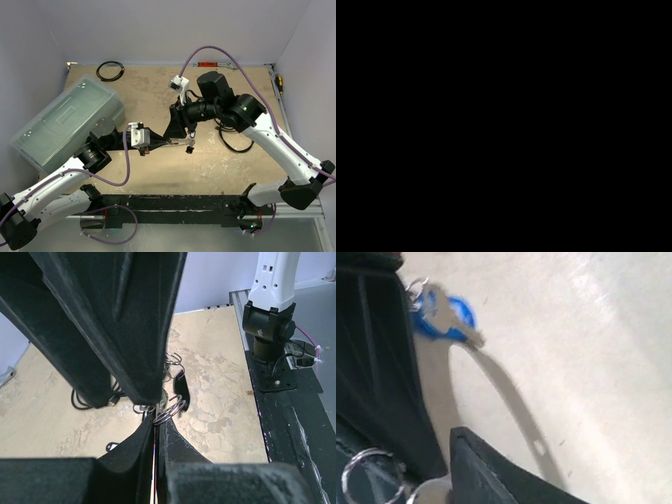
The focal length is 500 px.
Can you tell how far the blue-tagged key at (x=445, y=315) is from the camera in centimeters?
Answer: The blue-tagged key at (x=445, y=315) sits 25.5 centimetres from the camera.
Can you tell how far the point at (x=469, y=281) is from the camera in centimeters?
Answer: The point at (x=469, y=281) sits 48.9 centimetres from the camera.
Can you tell how far the point at (x=345, y=295) is from the camera in centimeters?
Answer: The point at (x=345, y=295) sits 17.2 centimetres from the camera.
Can you tell how far the point at (x=418, y=471) is from the camera in centimeters?
Answer: The point at (x=418, y=471) sits 17.8 centimetres from the camera.
Can you tell how far the point at (x=367, y=434) is from the camera in centimeters?
Answer: The point at (x=367, y=434) sits 16.8 centimetres from the camera.
Can you tell how far the point at (x=591, y=450) is from the camera in centimeters?
Answer: The point at (x=591, y=450) sits 44.8 centimetres from the camera.
How far is the point at (x=650, y=420) from me, looking through this camera in centimeters?
Answer: The camera sees the point at (x=650, y=420) at a depth of 43.9 centimetres.
